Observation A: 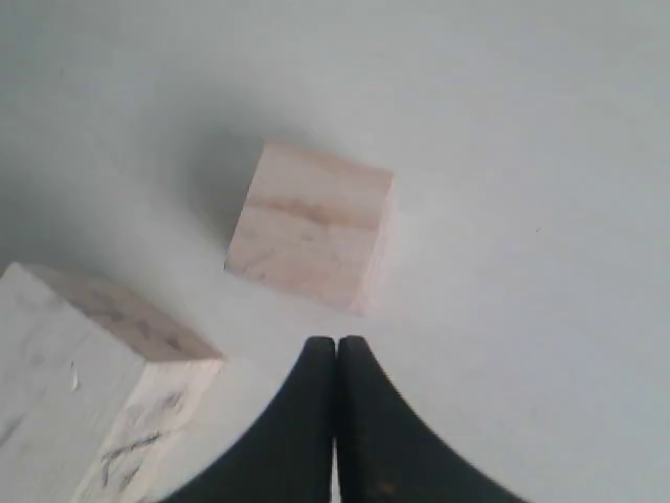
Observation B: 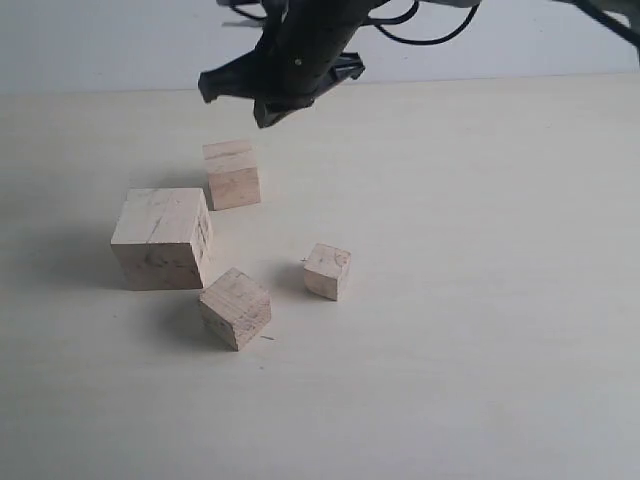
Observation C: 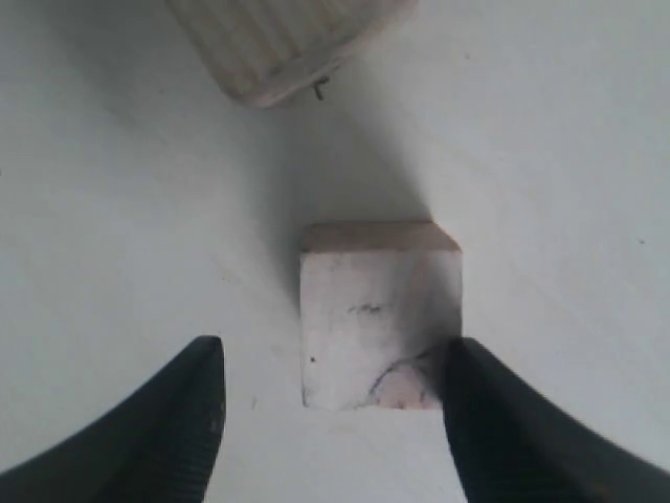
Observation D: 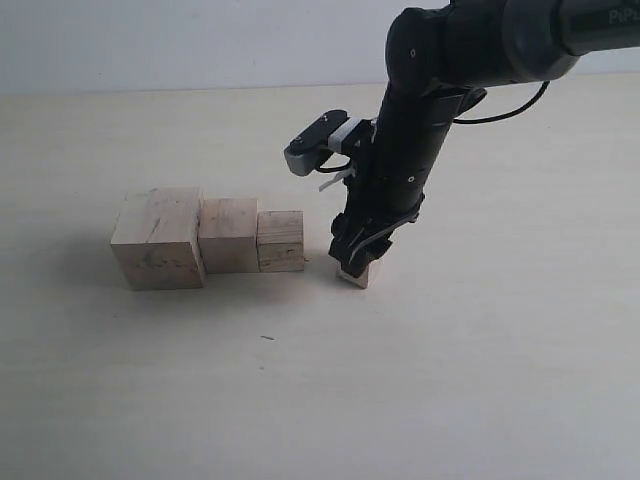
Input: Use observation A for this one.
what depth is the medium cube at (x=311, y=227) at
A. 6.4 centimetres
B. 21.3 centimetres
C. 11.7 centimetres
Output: B
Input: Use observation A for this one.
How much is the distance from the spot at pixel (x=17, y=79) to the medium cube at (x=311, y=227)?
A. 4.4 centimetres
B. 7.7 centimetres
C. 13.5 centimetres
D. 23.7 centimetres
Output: D
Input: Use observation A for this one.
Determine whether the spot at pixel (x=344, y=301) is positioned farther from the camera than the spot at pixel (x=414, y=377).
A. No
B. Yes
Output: A
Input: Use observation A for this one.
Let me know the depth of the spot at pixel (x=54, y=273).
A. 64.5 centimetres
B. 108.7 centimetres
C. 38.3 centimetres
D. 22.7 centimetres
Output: D
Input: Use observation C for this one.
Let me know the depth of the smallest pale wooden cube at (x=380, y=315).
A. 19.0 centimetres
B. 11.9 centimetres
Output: B
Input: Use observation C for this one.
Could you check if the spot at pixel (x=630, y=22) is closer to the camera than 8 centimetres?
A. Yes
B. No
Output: B
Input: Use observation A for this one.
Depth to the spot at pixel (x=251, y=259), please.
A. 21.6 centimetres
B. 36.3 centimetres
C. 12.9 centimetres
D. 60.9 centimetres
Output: A
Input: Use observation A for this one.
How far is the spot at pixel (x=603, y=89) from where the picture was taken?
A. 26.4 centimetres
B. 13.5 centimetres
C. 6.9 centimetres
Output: A
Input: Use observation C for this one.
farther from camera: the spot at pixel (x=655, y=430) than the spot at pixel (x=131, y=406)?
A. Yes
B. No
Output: A
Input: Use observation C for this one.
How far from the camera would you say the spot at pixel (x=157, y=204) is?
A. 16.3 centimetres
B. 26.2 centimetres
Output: A
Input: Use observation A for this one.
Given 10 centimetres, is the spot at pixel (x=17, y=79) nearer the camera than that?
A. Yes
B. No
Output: B
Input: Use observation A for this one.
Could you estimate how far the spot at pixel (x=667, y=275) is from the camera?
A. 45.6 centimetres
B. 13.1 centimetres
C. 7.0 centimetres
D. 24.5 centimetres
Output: D
